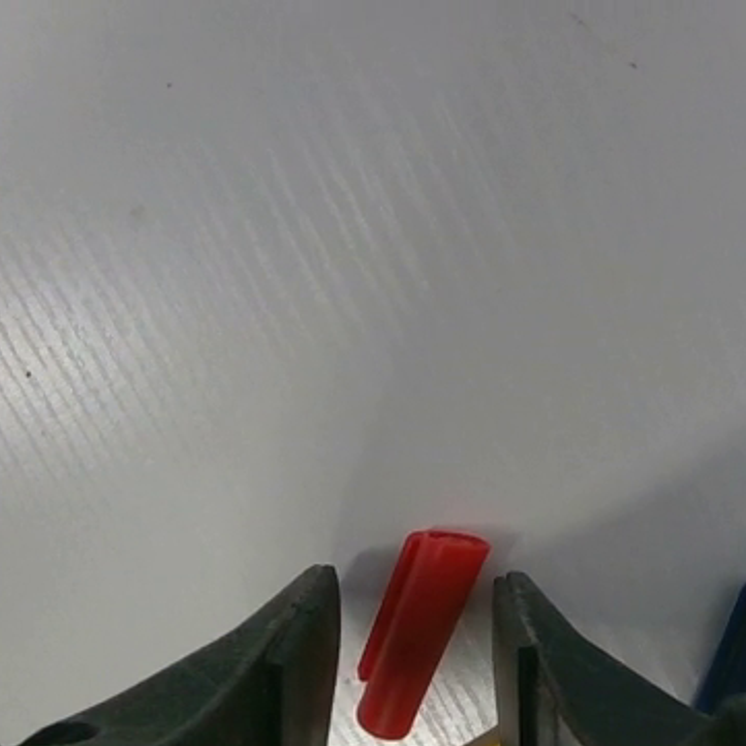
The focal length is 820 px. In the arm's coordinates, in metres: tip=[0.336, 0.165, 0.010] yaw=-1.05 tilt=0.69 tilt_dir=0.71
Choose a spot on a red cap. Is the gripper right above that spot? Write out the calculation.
Red cap: pixel (439, 567)
Where the gripper would land: (430, 581)
Offset right in the image ≈ 0.002 m
Offset up in the image ≈ 0.004 m
Image right, in the arm's axes = (cos(yaw), sin(yaw)) = (cos(-1.05), sin(-1.05)) = (0.498, -0.867)
Image up, in the arm's axes = (-sin(yaw), cos(yaw)) = (0.867, 0.498)
Move = offset right × image right + offset up × image up = 0.002 × (0.498, -0.867) + 0.004 × (0.867, 0.498) = (0.004, 0.000) m
Goal = tip + move = (0.336, 0.165) + (0.004, 0.000) = (0.340, 0.165) m
Length of the move = √(0.004² + 0.000²) = 0.004 m
Lined up (within 0.02 m)? 0.004 < 0.02, so yes
